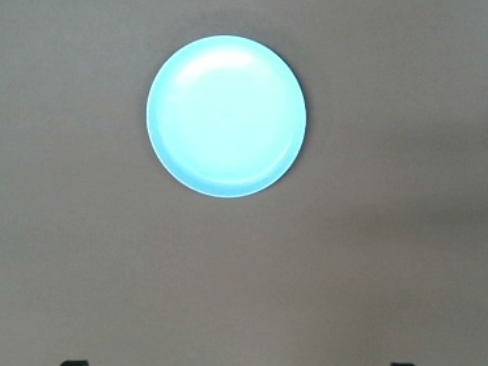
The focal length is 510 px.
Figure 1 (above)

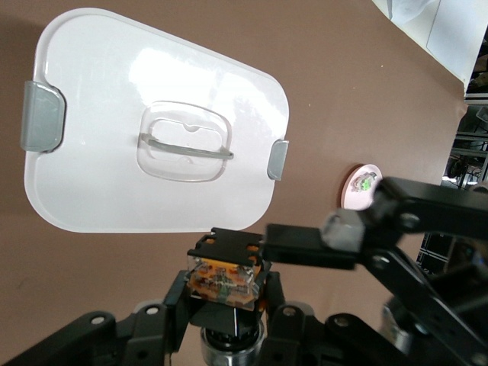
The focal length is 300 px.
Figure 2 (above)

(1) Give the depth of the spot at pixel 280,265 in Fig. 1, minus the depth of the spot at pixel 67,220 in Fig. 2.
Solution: 12.6 inches
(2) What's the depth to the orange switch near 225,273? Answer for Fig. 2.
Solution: 4.9 inches
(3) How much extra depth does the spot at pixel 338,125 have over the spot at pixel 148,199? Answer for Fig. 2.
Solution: 15.6 inches
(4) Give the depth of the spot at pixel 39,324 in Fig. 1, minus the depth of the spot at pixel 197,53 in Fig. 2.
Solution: 13.2 inches
